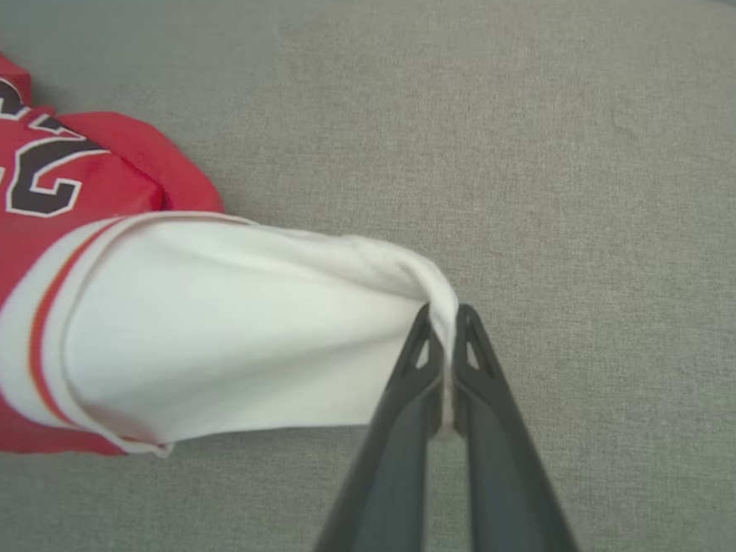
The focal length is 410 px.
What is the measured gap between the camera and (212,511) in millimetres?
222

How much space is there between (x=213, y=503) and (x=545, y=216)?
24.4 cm

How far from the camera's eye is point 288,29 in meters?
0.332

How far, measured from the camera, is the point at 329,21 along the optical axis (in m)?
0.331

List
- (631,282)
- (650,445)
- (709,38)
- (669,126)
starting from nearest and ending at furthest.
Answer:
(650,445)
(631,282)
(669,126)
(709,38)

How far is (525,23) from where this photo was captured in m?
0.301

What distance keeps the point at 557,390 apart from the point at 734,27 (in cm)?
33.9

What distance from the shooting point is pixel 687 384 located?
0.196 m

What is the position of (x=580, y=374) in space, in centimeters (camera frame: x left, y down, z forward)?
(-11.5, 5.4, 20.7)

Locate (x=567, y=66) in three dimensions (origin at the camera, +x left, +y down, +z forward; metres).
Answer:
(-0.144, -0.153, 0.277)

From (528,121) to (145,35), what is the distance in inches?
12.32

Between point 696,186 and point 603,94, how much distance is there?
0.292ft

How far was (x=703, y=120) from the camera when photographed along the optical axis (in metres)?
0.248

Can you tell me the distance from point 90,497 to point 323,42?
32.9 cm

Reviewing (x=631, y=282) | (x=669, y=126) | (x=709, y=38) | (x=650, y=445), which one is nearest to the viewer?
(x=650, y=445)

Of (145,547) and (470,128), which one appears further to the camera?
(470,128)

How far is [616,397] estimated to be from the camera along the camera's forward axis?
0.657ft

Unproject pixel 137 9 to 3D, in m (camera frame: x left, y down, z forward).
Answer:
(0.196, -0.229, 0.374)

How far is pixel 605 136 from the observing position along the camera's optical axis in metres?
0.252

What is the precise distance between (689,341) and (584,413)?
0.075 m

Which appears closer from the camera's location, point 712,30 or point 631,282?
point 631,282

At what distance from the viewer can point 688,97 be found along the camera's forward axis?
25.6cm

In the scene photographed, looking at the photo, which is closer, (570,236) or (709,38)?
(570,236)
